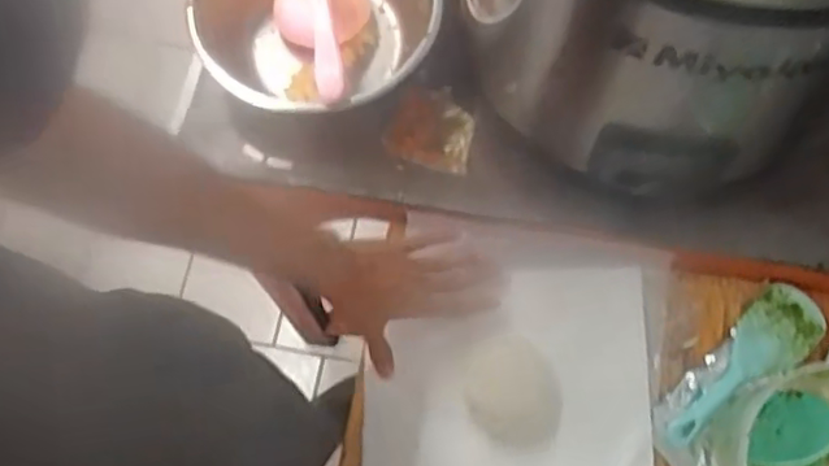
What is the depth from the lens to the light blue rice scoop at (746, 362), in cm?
73.2
